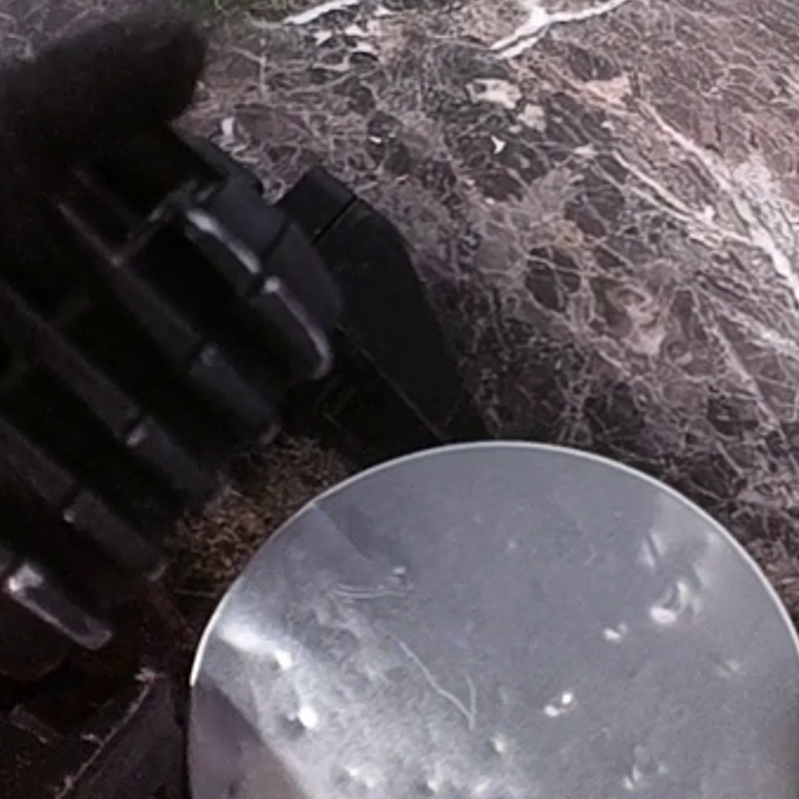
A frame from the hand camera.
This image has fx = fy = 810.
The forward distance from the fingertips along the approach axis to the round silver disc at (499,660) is 0.005 m.
